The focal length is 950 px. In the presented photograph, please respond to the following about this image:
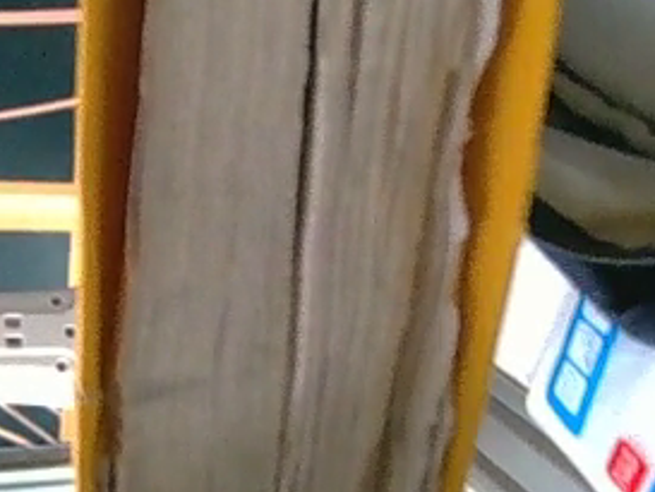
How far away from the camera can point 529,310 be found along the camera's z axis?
0.44 m

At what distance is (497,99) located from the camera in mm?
54

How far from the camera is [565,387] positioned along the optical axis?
41.2 centimetres

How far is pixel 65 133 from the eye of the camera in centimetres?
79.0

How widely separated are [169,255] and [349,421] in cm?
1.4

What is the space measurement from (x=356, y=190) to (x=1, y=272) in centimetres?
79.3

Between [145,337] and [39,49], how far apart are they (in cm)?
75.9

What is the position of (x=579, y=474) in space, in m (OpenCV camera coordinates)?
(0.104, 0.095, 0.409)

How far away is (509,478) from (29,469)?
1.571ft

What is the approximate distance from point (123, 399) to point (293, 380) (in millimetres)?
10

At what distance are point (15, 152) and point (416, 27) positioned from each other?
770 mm

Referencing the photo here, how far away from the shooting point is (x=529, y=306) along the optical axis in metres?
0.44

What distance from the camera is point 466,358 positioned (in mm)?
58

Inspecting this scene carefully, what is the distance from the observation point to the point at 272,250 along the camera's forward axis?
2.11 inches

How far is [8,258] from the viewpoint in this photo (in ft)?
2.60

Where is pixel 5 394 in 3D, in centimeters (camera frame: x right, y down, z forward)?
(-16.1, 7.5, 45.9)

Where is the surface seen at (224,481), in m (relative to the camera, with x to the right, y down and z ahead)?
(-0.006, 0.014, 0.056)

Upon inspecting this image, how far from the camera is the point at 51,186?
79.6 centimetres
